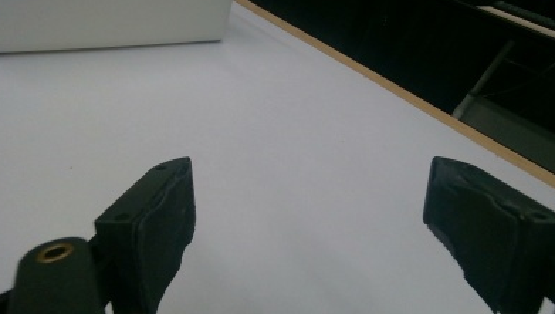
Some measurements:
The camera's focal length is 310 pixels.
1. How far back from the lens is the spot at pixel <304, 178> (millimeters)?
247 mm.
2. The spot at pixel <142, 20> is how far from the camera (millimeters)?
318 mm.
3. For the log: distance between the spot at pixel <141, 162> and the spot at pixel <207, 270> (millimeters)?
93 mm.
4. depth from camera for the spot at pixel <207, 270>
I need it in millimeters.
168 mm.
